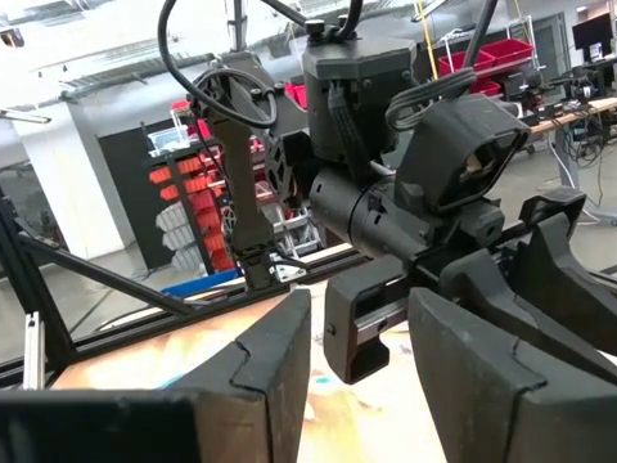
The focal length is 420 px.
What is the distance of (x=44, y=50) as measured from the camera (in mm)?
4283

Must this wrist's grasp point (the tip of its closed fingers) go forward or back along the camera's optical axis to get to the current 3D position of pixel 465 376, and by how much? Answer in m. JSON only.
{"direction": "back", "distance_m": 0.037}

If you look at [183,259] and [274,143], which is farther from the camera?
[183,259]

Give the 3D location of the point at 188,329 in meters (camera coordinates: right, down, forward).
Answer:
(-0.200, 0.164, 0.697)

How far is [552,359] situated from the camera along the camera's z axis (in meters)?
0.065

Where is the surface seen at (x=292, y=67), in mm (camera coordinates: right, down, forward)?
(-190, -1960, 4989)

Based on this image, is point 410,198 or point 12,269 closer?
point 410,198

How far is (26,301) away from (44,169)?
204.53 inches

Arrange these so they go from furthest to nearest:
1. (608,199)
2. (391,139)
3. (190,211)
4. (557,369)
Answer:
(608,199) → (190,211) → (391,139) → (557,369)

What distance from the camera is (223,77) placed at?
0.429m

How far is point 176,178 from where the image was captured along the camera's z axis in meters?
2.537

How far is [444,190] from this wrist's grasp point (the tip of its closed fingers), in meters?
0.122

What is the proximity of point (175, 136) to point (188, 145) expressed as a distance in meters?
0.253

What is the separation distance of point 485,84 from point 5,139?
5.635 m

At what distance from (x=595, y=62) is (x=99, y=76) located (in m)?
5.538

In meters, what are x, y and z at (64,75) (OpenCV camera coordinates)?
(-2.771, -1.778, 4.779)

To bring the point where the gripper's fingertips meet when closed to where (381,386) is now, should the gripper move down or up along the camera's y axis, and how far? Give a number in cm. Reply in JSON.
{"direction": "down", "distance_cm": 13.4}

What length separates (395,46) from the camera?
0.769 ft

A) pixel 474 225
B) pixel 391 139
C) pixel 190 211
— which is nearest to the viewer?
pixel 474 225

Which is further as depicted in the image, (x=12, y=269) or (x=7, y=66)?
(x=7, y=66)

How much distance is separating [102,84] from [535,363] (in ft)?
18.677

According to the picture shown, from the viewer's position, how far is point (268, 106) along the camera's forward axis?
38.3 cm

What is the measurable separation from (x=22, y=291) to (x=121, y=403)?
2.526ft

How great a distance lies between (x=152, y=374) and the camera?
57.6 cm

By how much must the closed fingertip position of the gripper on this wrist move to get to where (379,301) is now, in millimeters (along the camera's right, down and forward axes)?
(20, 13, 82)

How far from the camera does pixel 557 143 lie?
269.0 centimetres

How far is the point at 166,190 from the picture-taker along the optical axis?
8.653 ft
